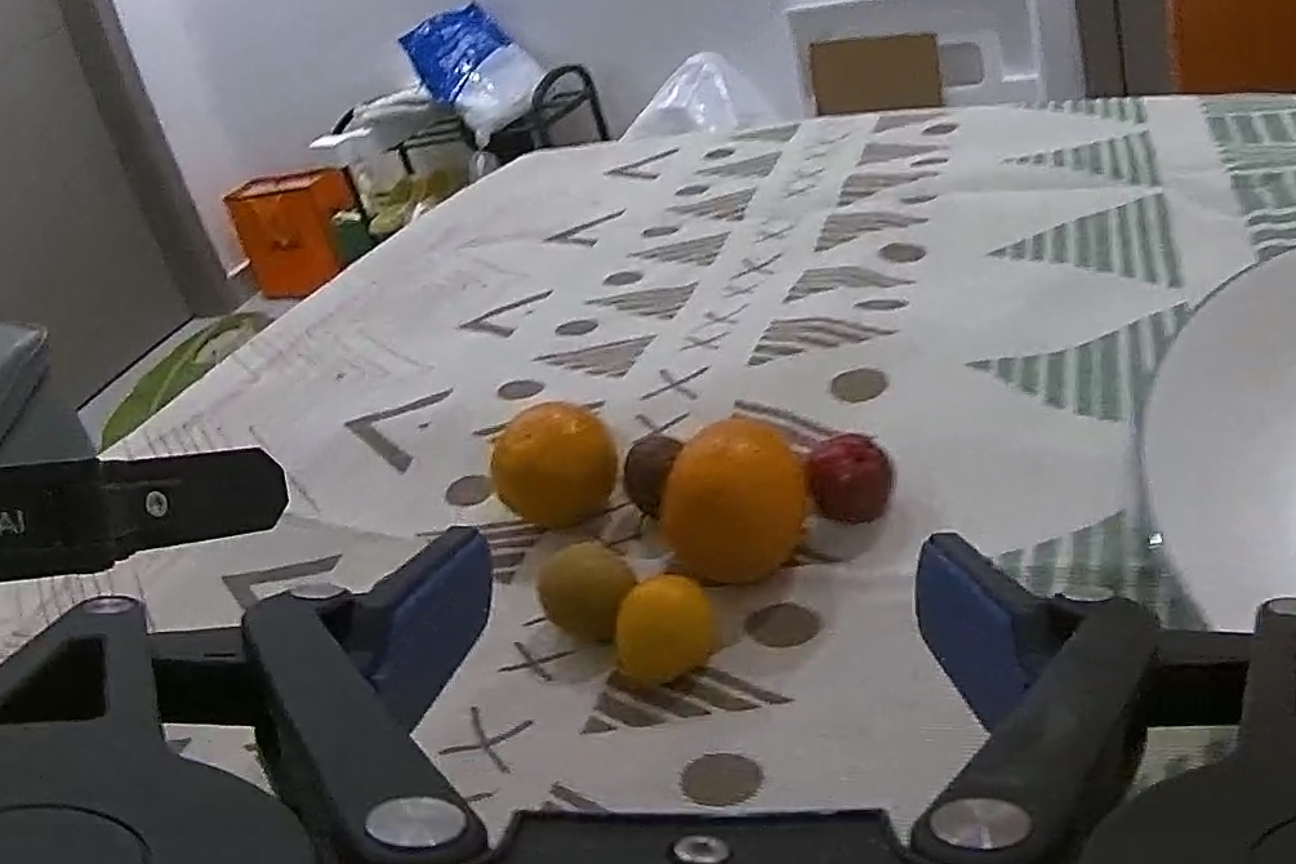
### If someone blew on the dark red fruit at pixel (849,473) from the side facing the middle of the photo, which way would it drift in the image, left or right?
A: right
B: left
A

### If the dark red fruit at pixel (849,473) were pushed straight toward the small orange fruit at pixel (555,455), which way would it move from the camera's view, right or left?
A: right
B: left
B

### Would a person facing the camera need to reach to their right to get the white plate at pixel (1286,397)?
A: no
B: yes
A

